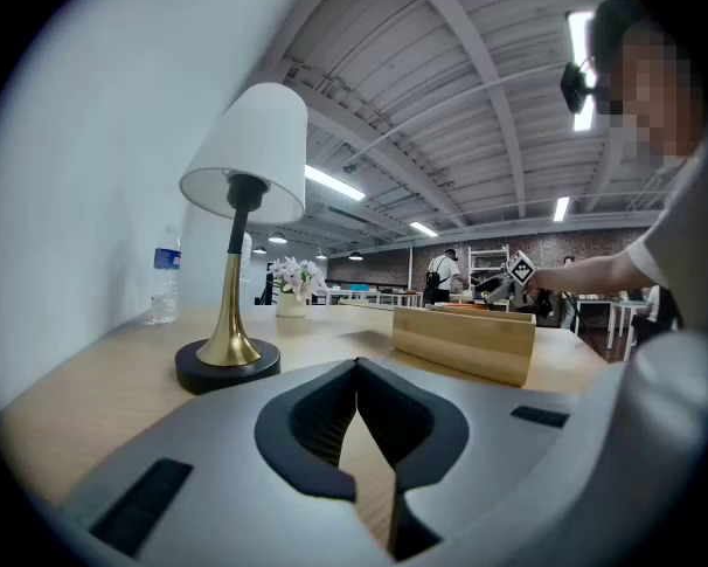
What's the depth of the container @ (460, 341) in this frame? (in m) ~0.24 meters.
Depth estimate for the surface at (352, 340), please. (in m) ~0.38 meters.
Tell me how far into the scene the surface at (356, 163) sits, measured from the camera. (in m) ~2.54 meters.
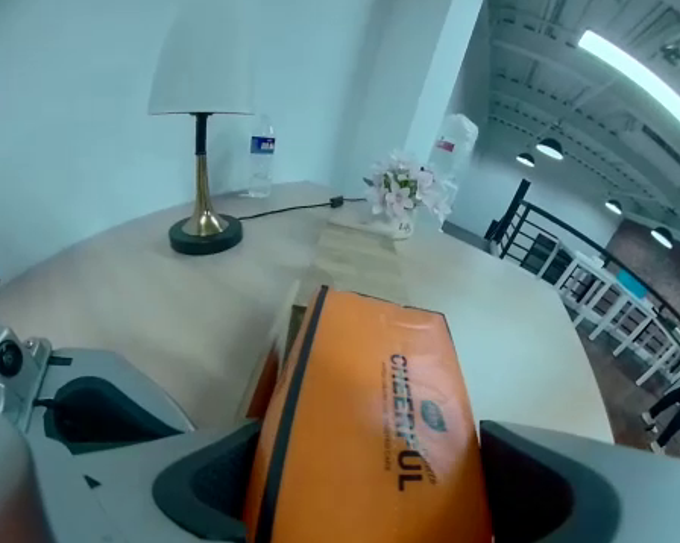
What's the depth of the tissue pack @ (383, 414) in this frame? (in m) ~0.08 meters.
Depth estimate for the surface at (569, 166), please. (in m) ~3.09 meters.
Tell me how far into the scene the surface at (173, 281) sits, measured from the camera. (in m) ~0.30 meters.
